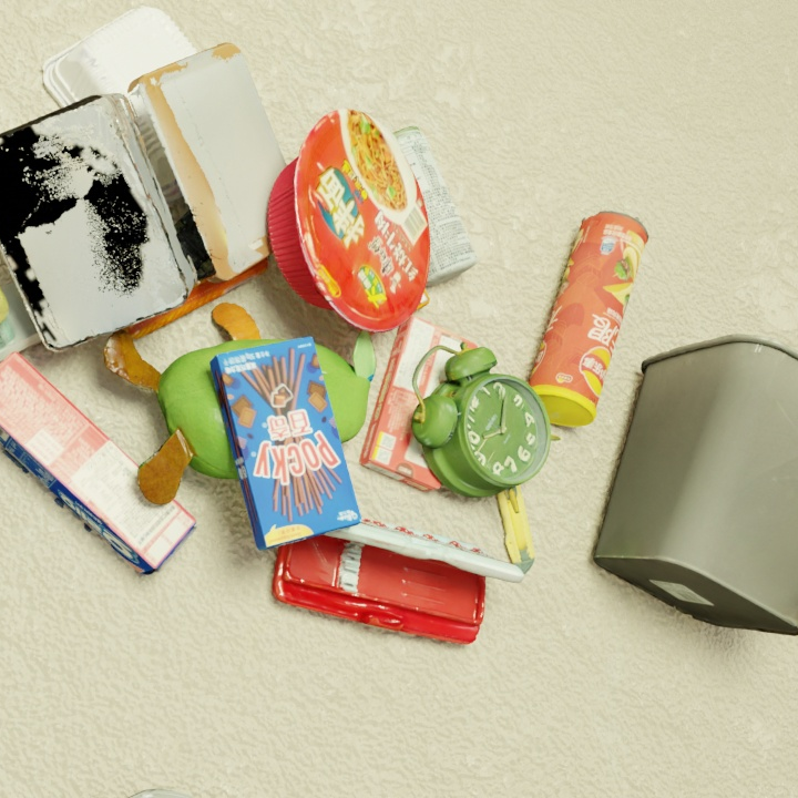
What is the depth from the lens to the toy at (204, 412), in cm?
87.0
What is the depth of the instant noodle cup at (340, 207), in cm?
89.0
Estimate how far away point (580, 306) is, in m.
0.98
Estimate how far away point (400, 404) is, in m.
0.95
